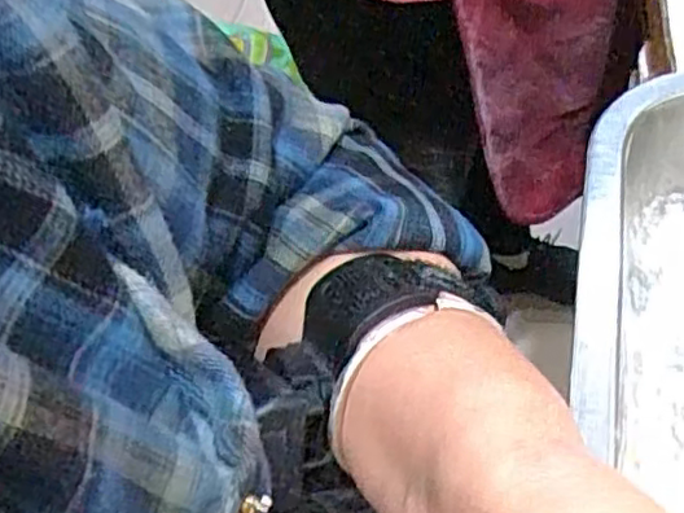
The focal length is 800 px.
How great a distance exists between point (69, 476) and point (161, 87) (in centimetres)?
11.6

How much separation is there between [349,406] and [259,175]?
0.275ft

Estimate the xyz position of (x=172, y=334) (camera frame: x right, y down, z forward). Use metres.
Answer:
(-0.038, 0.018, 0.191)

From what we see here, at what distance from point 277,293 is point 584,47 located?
503mm

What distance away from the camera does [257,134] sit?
0.877ft

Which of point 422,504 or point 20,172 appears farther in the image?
point 422,504

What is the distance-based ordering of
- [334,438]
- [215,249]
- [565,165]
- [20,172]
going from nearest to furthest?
[20,172]
[334,438]
[215,249]
[565,165]

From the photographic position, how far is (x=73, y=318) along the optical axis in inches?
7.15

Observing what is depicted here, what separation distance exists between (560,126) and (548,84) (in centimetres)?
4.8

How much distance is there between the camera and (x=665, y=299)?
1.037 feet

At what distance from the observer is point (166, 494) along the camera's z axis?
0.597 feet

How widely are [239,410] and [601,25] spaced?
57.1 cm

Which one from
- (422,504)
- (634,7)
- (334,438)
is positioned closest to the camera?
(422,504)

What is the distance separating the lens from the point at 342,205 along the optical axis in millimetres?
269

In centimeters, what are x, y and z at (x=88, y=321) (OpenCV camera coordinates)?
(-5.4, 1.4, 18.3)

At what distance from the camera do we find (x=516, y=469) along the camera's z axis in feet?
0.539

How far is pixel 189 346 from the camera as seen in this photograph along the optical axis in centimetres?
19.1

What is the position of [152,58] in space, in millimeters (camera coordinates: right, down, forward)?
(-53, -57, 238)

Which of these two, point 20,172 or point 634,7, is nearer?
point 20,172

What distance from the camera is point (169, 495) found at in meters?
0.182

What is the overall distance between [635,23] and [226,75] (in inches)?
19.15

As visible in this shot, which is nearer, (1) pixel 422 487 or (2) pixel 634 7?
(1) pixel 422 487

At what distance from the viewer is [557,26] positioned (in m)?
0.652
